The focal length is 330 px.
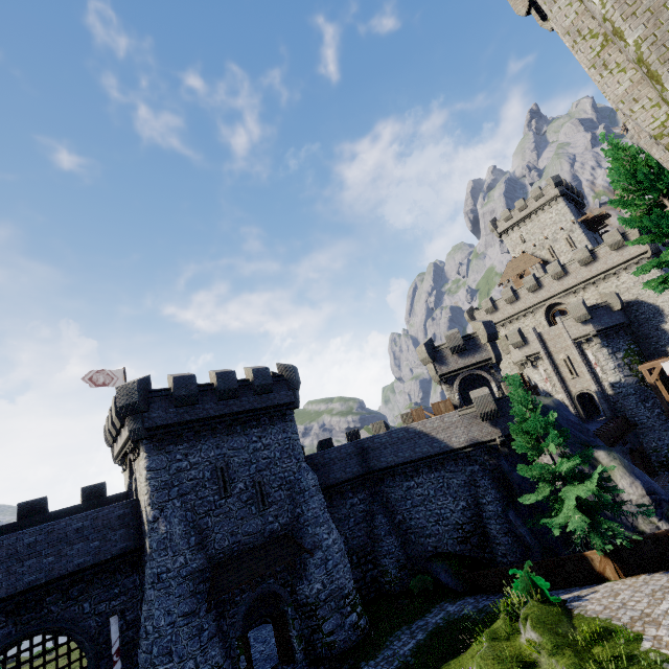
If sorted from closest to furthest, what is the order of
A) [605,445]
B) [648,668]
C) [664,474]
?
[648,668], [605,445], [664,474]

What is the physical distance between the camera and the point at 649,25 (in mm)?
7582

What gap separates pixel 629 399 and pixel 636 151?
87.4 ft

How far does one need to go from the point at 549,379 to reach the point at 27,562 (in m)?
45.1

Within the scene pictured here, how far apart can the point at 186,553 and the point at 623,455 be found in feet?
110

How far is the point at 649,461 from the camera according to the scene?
29.0 meters

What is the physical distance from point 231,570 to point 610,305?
134ft

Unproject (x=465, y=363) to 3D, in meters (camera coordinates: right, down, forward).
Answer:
(11.58, 2.54, 29.53)

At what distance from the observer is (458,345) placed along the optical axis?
1164 inches

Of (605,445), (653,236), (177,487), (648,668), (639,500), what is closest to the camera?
(648,668)

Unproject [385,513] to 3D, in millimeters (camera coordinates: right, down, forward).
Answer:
(3938, 13926, 25984)

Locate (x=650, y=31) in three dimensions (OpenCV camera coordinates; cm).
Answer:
(716, -685, 757)

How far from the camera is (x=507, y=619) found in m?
12.1

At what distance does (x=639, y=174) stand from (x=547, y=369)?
27.6 metres

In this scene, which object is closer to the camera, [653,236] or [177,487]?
[653,236]

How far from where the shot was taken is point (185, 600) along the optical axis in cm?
1628

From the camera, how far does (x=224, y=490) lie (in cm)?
1984

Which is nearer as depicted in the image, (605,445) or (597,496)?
(597,496)

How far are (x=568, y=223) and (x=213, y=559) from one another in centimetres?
5929

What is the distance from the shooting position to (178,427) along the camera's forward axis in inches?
772

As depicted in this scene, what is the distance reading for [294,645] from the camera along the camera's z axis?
1880 centimetres

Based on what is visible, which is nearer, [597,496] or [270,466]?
[597,496]

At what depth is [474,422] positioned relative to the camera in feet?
81.0
